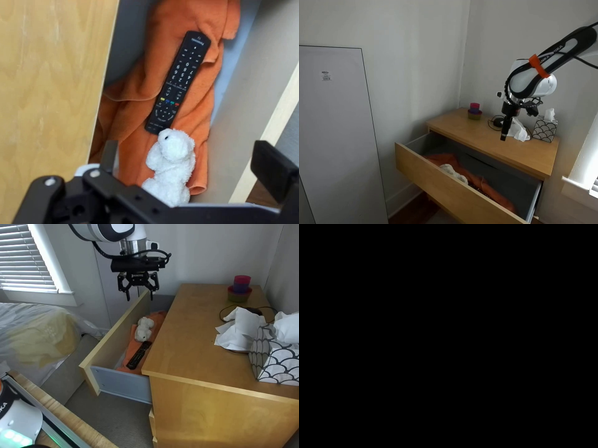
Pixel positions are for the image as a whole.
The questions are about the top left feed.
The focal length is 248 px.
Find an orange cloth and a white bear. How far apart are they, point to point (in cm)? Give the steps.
Orange cloth: pixel (128, 118), depth ≈ 48.7 cm
White bear: pixel (170, 165), depth ≈ 48.4 cm
Difference across the image ≈ 12.3 cm
Depth difference = 48.7 - 48.4 = 0.3 cm
Total distance = √(difference across the image² + depth difference²) = √(12.3² + 0.3²) = 12.3 cm
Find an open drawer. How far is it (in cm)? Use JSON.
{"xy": [293, 81], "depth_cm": 33.3}
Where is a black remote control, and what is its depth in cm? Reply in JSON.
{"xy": [179, 79], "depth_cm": 46.9}
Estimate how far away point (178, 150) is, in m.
0.46
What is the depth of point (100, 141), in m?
0.57
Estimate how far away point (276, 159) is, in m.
0.13
